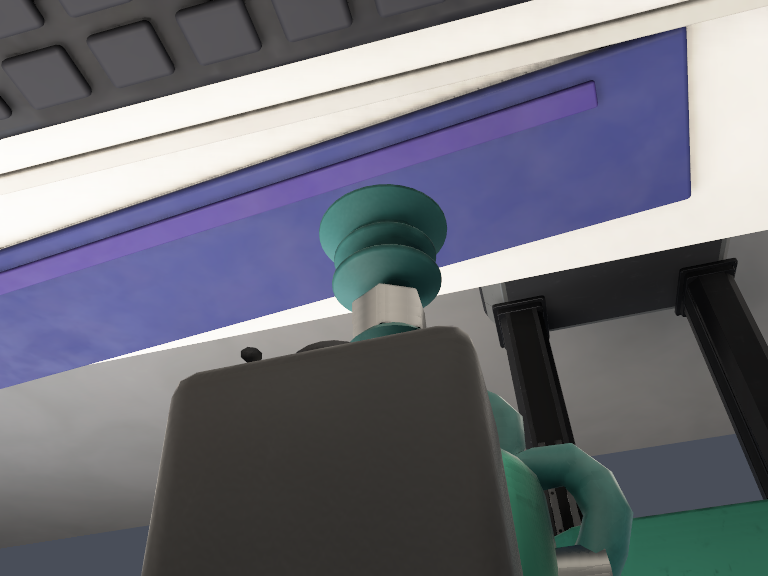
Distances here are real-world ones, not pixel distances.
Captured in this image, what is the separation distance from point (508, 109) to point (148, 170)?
0.21 meters

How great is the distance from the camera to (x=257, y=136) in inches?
15.78

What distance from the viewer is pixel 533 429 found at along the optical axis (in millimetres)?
1163

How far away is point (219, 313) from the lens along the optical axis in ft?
1.68

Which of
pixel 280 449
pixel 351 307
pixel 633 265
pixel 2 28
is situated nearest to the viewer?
pixel 280 449

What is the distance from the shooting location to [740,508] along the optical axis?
0.75 m

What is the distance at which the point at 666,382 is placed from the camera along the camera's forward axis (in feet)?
6.79

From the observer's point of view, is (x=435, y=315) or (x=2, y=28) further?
(x=435, y=315)

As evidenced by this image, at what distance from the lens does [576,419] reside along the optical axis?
87.17 inches

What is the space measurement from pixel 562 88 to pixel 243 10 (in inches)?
7.12

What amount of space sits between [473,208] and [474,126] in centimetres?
6.7

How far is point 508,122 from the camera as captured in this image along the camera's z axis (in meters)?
0.39

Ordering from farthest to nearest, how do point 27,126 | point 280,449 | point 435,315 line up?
1. point 435,315
2. point 27,126
3. point 280,449

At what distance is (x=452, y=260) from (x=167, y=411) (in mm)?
1757

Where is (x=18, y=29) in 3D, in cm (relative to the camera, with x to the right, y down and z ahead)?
(-15.1, -10.7, 28.6)

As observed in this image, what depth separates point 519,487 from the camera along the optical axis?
0.283 feet

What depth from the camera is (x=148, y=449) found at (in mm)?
2222

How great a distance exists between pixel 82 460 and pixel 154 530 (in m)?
2.46

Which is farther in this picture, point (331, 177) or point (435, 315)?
point (435, 315)

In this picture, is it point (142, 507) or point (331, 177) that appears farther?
point (142, 507)

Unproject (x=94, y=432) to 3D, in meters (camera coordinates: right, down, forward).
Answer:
(-0.887, 0.443, 2.122)

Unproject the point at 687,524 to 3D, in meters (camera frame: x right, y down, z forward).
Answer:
(0.330, 0.257, 0.754)

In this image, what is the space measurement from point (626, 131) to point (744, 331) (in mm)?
924
